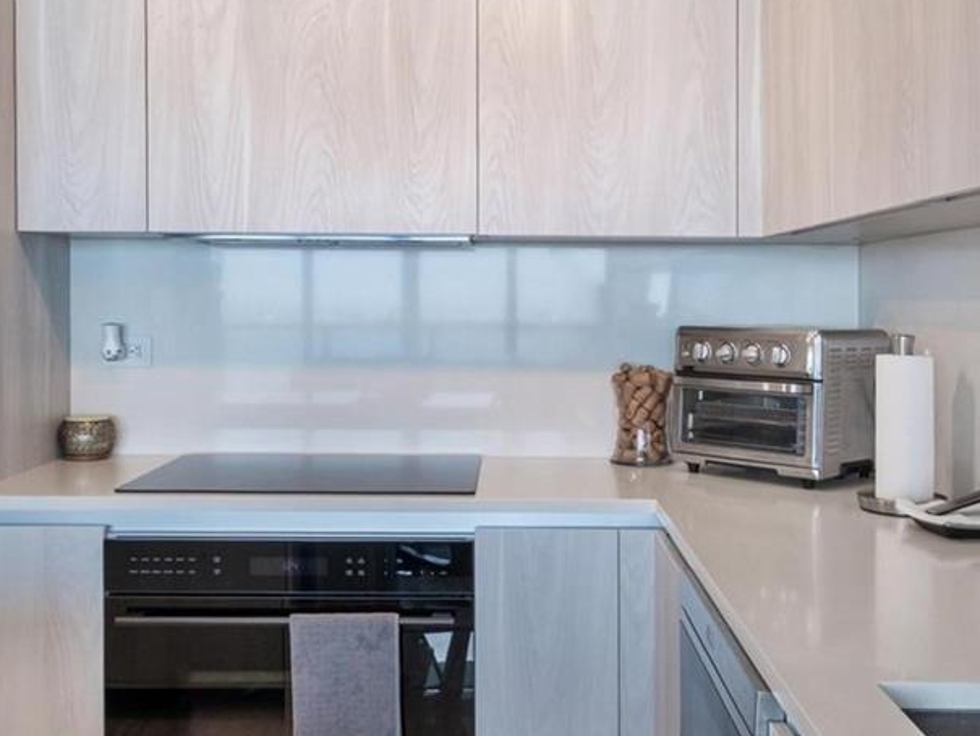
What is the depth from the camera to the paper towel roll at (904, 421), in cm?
214.3
